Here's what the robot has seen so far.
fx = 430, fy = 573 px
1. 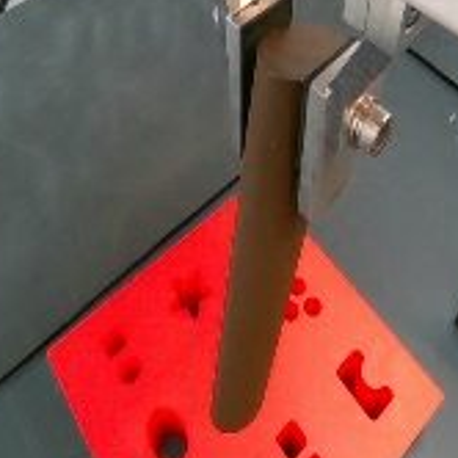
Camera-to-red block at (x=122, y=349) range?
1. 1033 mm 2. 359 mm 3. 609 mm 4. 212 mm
2. 359 mm

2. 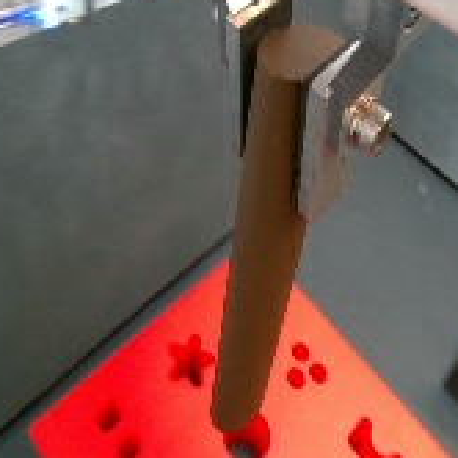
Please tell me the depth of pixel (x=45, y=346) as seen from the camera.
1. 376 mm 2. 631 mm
1. 376 mm

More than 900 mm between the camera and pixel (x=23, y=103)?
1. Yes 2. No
2. No

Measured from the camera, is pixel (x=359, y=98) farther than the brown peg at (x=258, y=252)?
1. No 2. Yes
1. No

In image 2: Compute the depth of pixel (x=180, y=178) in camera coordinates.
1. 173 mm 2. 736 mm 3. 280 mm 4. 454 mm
4. 454 mm

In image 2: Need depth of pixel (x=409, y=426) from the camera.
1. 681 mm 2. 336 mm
2. 336 mm

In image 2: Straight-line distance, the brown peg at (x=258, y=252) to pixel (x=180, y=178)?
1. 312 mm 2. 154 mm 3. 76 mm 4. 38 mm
1. 312 mm

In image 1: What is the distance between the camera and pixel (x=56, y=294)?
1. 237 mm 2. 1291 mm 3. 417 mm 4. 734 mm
3. 417 mm

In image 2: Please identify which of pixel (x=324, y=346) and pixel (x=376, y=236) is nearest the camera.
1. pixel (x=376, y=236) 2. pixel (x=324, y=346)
2. pixel (x=324, y=346)

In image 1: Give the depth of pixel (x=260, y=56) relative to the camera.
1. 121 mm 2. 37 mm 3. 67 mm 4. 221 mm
1. 121 mm

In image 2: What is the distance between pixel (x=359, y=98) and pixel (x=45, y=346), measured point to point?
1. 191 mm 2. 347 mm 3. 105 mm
2. 347 mm

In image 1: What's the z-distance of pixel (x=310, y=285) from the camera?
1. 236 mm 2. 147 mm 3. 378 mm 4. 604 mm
3. 378 mm

